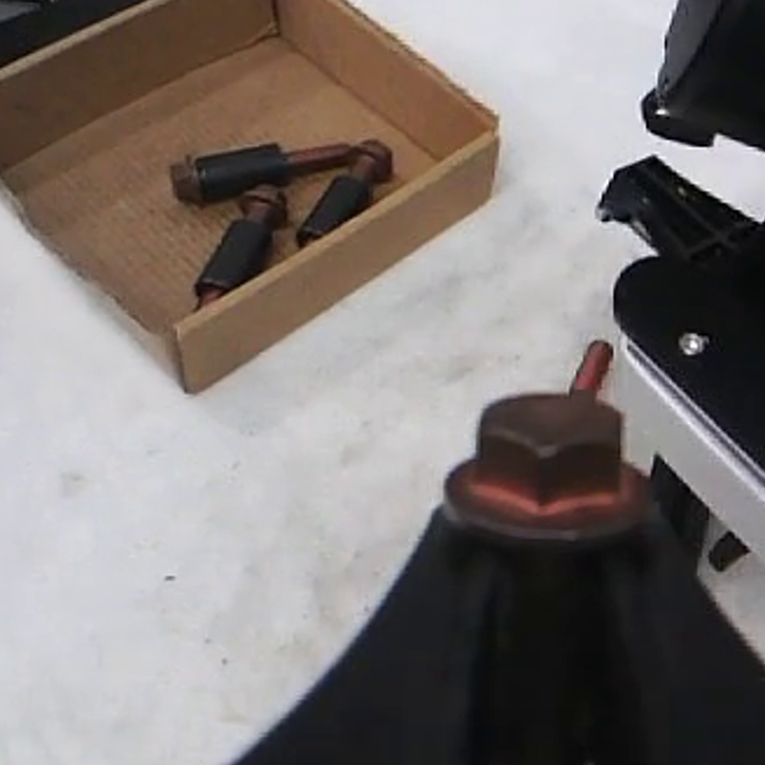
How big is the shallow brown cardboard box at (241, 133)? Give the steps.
Real size: about 16.1 cm
Opposite edges: (62, 253), (390, 35)
Size in pixels = sqrt((390 - 62)^2 + (253 - 35)^2) = 394 px
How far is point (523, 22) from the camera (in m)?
0.57
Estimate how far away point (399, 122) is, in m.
0.51
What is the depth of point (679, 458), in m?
0.24
